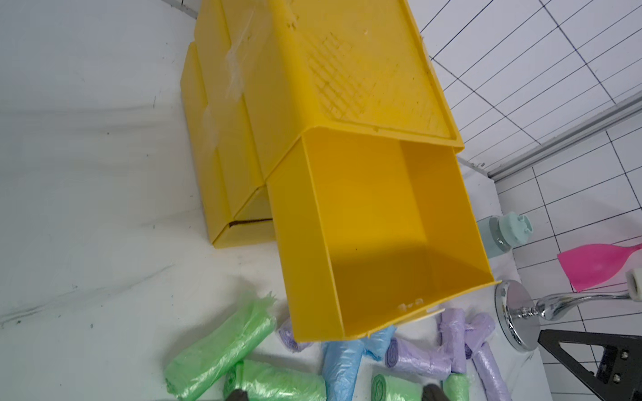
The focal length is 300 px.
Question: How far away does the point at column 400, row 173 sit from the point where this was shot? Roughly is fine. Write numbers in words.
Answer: Thirty-four centimetres

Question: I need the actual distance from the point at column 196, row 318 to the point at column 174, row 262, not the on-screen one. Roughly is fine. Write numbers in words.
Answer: Six centimetres

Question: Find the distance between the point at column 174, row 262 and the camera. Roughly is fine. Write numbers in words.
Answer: Thirty-two centimetres

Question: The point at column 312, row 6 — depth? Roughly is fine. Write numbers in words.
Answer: Twenty-three centimetres

